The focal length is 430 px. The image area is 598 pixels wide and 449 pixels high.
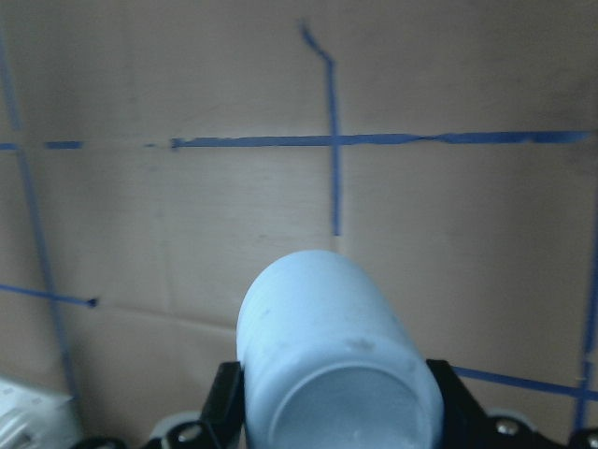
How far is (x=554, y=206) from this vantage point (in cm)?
37.8

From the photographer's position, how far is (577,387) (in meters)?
0.407

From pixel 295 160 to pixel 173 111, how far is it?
0.549ft

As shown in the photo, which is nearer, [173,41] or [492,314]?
[492,314]

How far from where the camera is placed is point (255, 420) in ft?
0.379

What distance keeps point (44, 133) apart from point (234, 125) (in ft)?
1.041

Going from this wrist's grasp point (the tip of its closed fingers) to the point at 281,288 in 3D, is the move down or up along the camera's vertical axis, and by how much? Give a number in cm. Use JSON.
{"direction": "up", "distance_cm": 3.6}

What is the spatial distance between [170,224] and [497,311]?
0.396 m

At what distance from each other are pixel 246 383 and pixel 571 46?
14.54 inches

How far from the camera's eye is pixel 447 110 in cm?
39.5

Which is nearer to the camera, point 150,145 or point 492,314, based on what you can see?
point 492,314

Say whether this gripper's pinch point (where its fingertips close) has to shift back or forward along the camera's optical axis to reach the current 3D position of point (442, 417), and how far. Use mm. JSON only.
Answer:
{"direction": "back", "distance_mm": 27}

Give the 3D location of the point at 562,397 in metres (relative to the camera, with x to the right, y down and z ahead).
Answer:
(0.249, 0.169, 0.415)

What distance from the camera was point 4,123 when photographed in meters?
0.640

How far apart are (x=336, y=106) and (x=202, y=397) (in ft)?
1.459

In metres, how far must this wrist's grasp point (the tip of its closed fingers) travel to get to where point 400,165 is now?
0.300

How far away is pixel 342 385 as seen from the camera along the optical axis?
0.113m

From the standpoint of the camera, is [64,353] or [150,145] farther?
[64,353]

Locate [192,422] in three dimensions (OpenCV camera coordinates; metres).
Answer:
(-0.029, 0.053, 0.114)

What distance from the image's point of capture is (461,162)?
1.313ft

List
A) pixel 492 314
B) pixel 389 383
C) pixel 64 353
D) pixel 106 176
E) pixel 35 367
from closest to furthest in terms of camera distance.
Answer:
pixel 389 383 < pixel 492 314 < pixel 106 176 < pixel 64 353 < pixel 35 367

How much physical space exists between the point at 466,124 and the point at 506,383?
260 mm

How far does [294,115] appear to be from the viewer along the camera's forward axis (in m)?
0.455

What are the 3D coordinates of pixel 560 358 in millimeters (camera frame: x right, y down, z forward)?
(242, 130, 407)

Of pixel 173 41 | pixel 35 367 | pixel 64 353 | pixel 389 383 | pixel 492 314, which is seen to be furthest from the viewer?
pixel 35 367

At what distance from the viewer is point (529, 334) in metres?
0.413

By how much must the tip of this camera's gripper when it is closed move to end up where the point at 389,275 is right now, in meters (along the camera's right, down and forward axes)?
(0.078, -0.003, 0.296)
